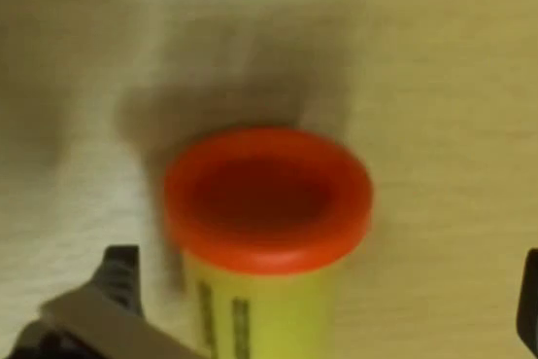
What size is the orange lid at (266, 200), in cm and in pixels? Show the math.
Actual size ≈ 4.9 cm
Opposite edges: (164, 200), (371, 200)
Size in the image = 371 - 164 = 207 px
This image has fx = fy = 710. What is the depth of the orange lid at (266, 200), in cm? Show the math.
Depth = focal length · actual size / size in the image = 710 · 4.9 / 207 = 16.8 cm
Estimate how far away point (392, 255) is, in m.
0.232
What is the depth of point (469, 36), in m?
0.202
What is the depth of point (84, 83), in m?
0.176
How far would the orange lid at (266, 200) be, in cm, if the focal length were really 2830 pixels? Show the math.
Depth = focal length · actual size / size in the image = 2830 · 4.9 / 207 = 67.0 cm
